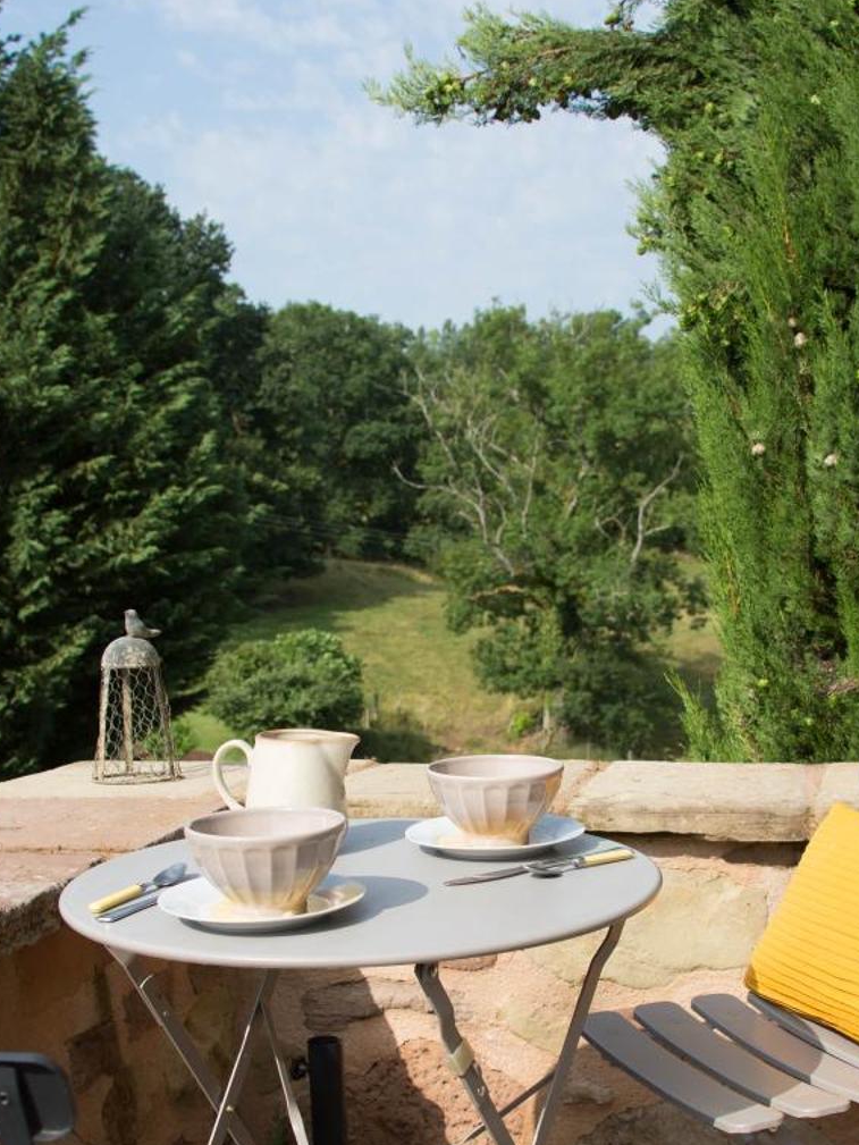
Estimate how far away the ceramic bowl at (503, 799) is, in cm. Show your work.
Edge pixels: (427, 779), (560, 783)
True size ≈ 19.1 cm
Size in pixels = √((560 − 427)² + (783 − 779)²) = 133 px
Focal length ≈ 1530 px
Depth = focal length × true size ÷ size in pixels = 1530 × 19.1 ÷ 133 = 219.7 cm
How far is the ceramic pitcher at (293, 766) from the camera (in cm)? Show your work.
Edge pixels: (211, 764), (348, 769)
True size ≈ 20.3 cm
Size in pixels = √((348 − 211)² + (769 − 764)²) = 137 px
Depth = focal length × true size ÷ size in pixels = 1530 × 20.3 ÷ 137 = 226.7 cm
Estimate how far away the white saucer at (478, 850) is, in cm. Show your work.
Edge pixels: (404, 837), (586, 831)
True size ≈ 26.6 cm
Size in pixels = √((586 − 404)² + (837 − 831)²) = 182 px
Depth = focal length × true size ÷ size in pixels = 1530 × 26.6 ÷ 182 = 223.6 cm
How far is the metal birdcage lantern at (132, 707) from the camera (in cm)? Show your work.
Edge pixels: (133, 609), (133, 783)
True size ≈ 37.7 cm
Size in pixels = 783 − 609 = 174 px
Depth = focal length × true size ÷ size in pixels = 1530 × 37.7 ÷ 174 = 331.5 cm
